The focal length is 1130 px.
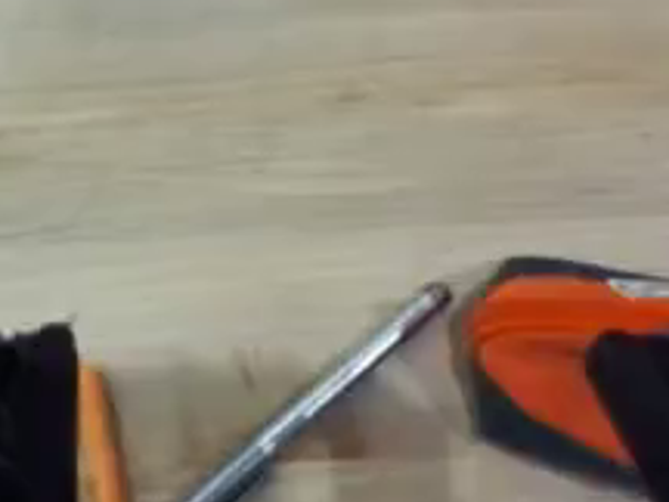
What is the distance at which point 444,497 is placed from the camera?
17.81 inches

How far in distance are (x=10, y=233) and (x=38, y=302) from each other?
0.030 metres

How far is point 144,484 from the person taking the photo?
1.396 ft

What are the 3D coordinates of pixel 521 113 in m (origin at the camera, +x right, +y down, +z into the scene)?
(0.074, -0.056, 0.494)

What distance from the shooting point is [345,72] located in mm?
480

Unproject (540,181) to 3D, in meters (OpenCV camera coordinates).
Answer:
(0.080, -0.028, 0.489)

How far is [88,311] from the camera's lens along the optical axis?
43.4cm

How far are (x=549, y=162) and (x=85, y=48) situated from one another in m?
0.195

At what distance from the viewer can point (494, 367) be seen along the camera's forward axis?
1.390 feet

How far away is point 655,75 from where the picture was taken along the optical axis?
51.1cm

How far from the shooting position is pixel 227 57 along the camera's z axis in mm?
469

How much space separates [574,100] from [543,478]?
155mm

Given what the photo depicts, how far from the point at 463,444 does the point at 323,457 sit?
0.179 ft

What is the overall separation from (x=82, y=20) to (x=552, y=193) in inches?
8.05

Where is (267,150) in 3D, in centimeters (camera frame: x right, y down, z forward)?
(-2.8, -4.1, 46.5)

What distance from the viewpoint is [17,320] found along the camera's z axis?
0.426 meters

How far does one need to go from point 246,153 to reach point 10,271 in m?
0.107

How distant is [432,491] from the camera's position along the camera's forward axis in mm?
452
